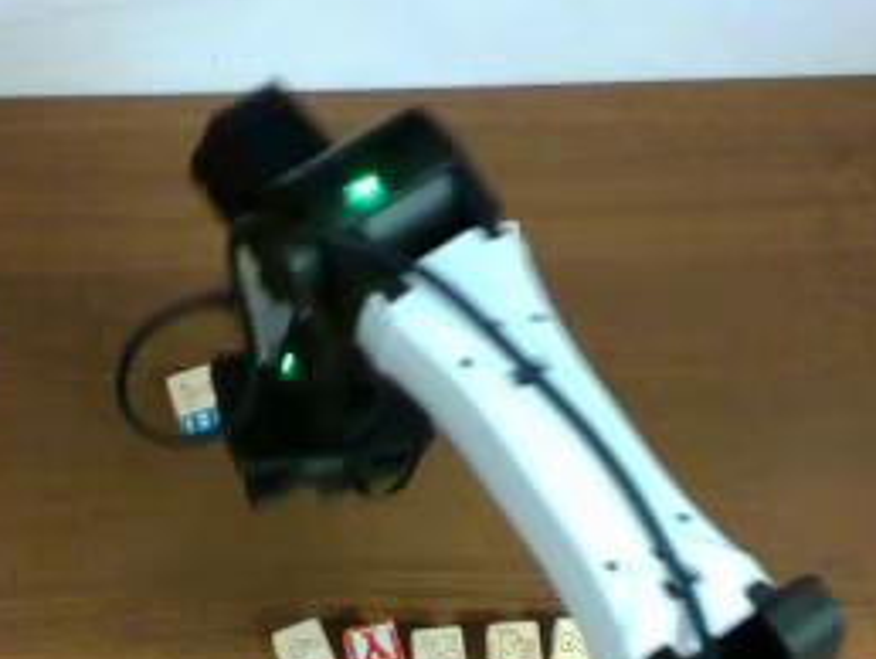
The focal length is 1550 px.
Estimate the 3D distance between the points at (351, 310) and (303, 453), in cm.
13.6
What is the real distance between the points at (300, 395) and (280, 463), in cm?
3.7
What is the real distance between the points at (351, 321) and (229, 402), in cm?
13.5
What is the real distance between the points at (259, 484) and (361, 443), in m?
0.054
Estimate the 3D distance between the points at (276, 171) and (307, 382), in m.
0.097
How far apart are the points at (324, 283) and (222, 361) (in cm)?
16.1
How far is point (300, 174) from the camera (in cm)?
59.1
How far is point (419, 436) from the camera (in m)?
0.758
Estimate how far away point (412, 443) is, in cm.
75.5
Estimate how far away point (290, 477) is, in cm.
74.3
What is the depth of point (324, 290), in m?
0.598
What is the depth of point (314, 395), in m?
0.706
